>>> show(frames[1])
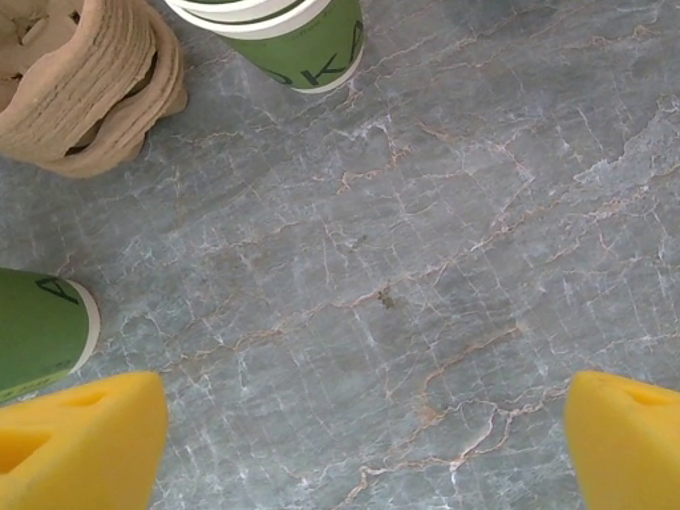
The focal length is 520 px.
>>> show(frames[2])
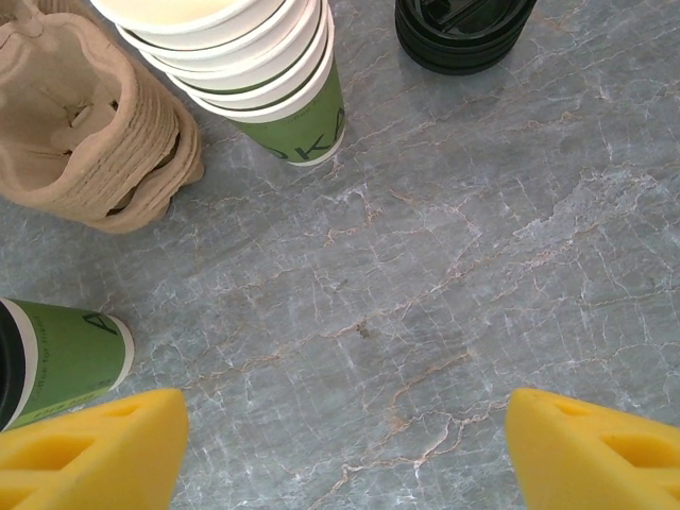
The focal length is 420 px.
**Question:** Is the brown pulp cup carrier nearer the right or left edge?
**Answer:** left

